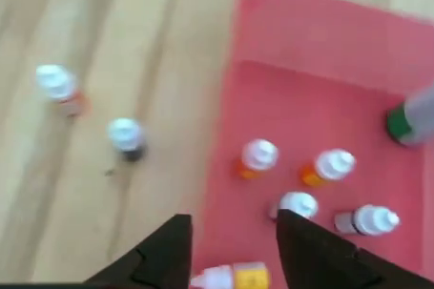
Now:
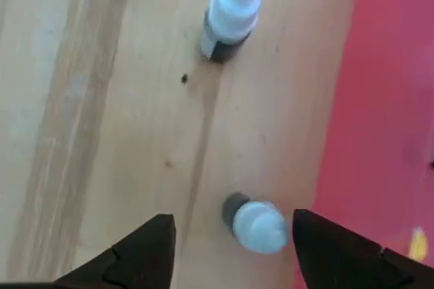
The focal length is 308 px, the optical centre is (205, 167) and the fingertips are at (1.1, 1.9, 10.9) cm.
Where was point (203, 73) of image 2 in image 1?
[121, 169]
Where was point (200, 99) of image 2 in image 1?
[119, 186]
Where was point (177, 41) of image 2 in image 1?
[106, 150]
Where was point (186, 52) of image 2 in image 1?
[111, 156]
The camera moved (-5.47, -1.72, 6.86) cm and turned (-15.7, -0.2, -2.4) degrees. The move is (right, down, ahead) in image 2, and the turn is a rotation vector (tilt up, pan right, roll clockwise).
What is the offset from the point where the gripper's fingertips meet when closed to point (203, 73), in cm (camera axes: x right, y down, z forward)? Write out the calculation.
Match in image 1: (121, 169)
Lens distortion: small
Without the rotation = (121, 169) rotated by (15.7, 0.2, 2.4) degrees = (121, 79)
Shift in x = 121 - 203 = -82 px
Pixels from centre = 121 - 205 = -84 px
Depth = (focal length × move right - pixels from centre × move ahead) / shift = (308 × (-5.47) - (-84) × 6.86) / (-82) = (-1684.76 - (-576.24)) / (-82) = -1108.52 / (-82) = 13.5 cm
Right of the camera = (x - centre x) × depth / focal length = (203 - 205) × 13.5 / 308 = -0.1 cm
Down from the camera = (y - centre y) × depth / focal length = (73 - 167) × 13.5 / 308 = -4.1 cm
From the fingertips = (right, down, depth) - fingertips = (-0.1, -4.1, 13.5) - (1.1, 1.9, 10.9) = (-1.2, -6.0, 2.6) cm
Between the fingers? no
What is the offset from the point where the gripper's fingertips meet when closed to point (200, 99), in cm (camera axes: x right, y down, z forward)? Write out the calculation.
Match in image 1: (119, 186)
Lens distortion: small
Without the rotation = (119, 186) rotated by (15.7, 0.2, 2.4) degrees = (119, 97)
Shift in x = 119 - 200 = -81 px
Pixels from centre = 119 - 205 = -86 px
Depth = (focal length × move right - pixels from centre × move ahead) / shift = (308 × (-5.47) - (-86) × 6.86) / (-81) = (-1684.76 - (-589.96)) / (-81) = -1094.8 / (-81) = 13.5 cm
Right of the camera = (x - centre x) × depth / focal length = (200 - 205) × 13.5 / 308 = -0.2 cm
Down from the camera = (y - centre y) × depth / focal length = (99 - 167) × 13.5 / 308 = -3.0 cm
From the fingertips = (right, down, depth) - fingertips = (-0.2, -3.0, 13.5) - (1.1, 1.9, 10.9) = (-1.3, -4.9, 2.6) cm
Between the fingers? no
